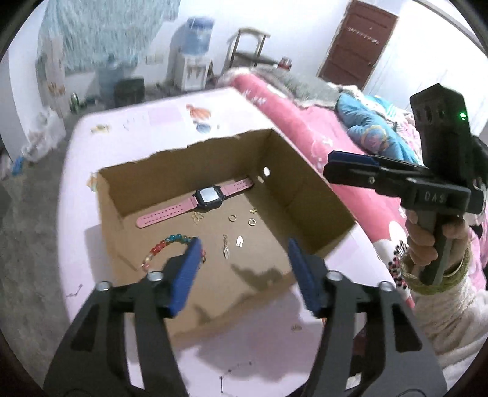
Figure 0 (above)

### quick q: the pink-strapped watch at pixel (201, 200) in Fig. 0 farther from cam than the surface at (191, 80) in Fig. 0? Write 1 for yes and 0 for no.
0

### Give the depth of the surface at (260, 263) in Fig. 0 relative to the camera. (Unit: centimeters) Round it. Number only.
28

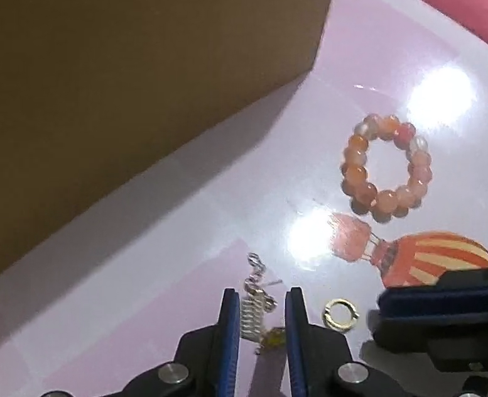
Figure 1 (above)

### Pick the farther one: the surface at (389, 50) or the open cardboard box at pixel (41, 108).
surface at (389, 50)

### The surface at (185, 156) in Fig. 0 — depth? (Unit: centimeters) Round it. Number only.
26

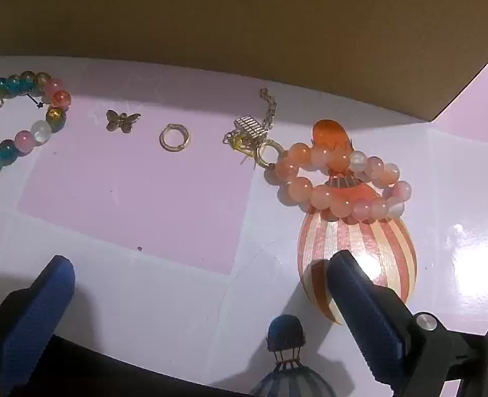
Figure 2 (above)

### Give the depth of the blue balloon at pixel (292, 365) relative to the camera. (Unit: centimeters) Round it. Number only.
10

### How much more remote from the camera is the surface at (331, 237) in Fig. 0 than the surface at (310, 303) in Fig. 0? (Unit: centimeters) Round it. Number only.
21

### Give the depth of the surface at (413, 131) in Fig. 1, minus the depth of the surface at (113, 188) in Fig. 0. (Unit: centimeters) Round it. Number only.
-3

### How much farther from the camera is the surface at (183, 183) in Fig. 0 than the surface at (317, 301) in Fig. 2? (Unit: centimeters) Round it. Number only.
18

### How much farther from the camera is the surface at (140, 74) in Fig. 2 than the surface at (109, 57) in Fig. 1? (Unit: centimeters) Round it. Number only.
3

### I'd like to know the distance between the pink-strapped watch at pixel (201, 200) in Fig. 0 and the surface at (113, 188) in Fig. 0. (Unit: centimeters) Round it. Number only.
14

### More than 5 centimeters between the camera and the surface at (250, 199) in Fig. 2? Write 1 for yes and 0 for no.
1

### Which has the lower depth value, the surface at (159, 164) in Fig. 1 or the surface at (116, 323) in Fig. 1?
surface at (116, 323) in Fig. 1

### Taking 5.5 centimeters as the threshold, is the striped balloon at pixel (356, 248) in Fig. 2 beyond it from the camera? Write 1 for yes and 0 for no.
1

